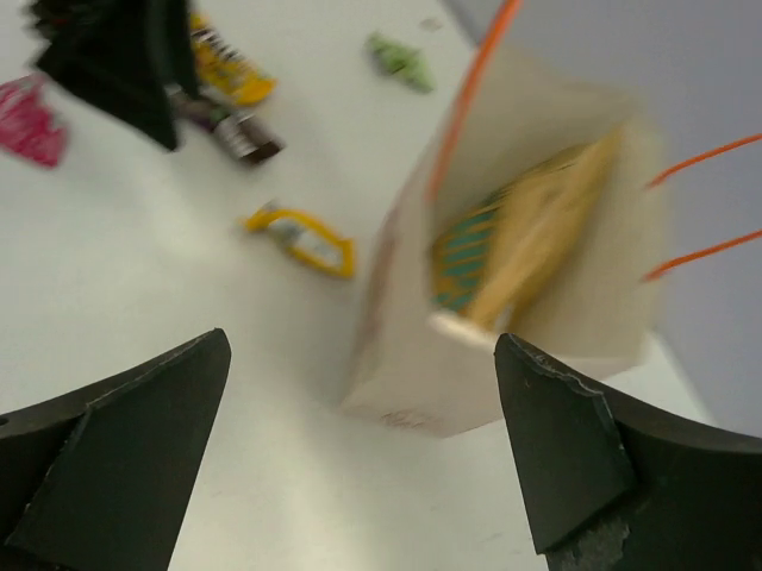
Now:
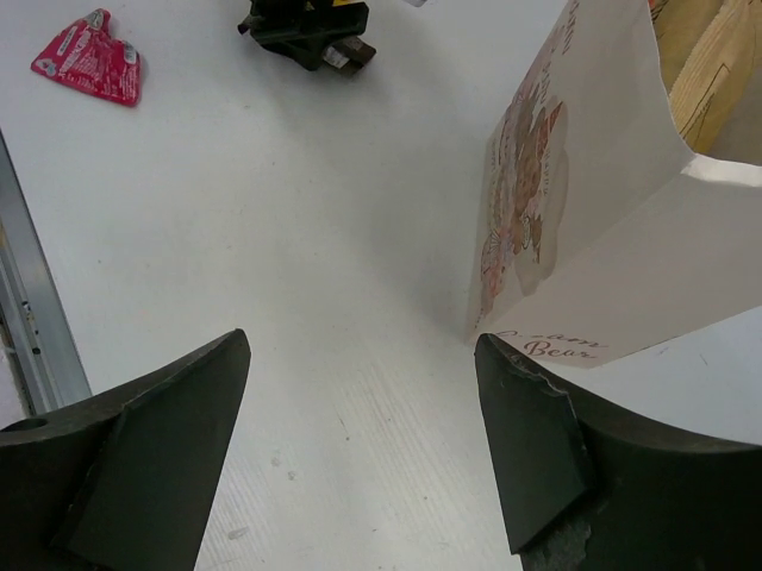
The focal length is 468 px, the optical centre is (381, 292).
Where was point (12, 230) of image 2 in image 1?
out of view
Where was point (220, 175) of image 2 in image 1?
[130, 240]
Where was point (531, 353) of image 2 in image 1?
[387, 424]
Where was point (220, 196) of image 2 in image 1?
[127, 260]
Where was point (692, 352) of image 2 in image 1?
hidden
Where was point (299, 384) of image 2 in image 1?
hidden
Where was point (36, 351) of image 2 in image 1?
out of view
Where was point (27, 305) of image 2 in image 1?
out of view
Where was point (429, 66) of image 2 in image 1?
[335, 161]
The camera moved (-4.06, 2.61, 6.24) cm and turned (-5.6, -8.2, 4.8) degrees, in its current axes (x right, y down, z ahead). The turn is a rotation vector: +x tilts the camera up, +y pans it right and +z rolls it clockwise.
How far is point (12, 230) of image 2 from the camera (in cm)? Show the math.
Match in image 1: out of view, so can't triangulate
Depth ~ 37.9 cm
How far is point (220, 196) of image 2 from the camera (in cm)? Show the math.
Match in image 1: (127, 260)
Lens distortion: small
With the camera's turn undone = (127, 260) rotated by (5.6, 8.2, -4.8) degrees = (203, 235)
Disparity in y = 235 - 196 = 39 px
Pixels from centre = 235 - 292 = -57 px
Depth = (focal length * move down - pixels from centre * move ahead) / disparity = (468 * 2.61 - (-57) * 6.24) / 39 = (1221.48 - (-355.68)) / 39 = 1577.16 / 39 = 40.4 cm
